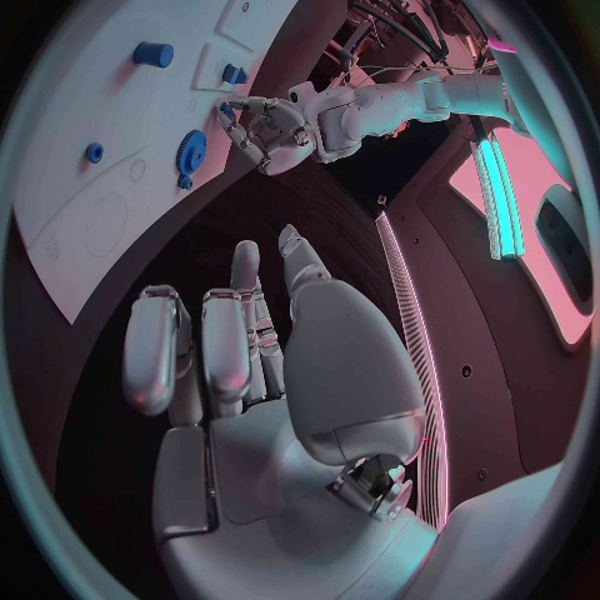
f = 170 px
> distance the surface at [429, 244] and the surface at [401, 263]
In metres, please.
Around 0.46 meters.
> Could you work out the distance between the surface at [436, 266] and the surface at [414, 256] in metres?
Around 0.40 meters.
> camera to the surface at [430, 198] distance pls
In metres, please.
Around 1.84 meters.
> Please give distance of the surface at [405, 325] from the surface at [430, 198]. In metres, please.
Around 1.63 meters.
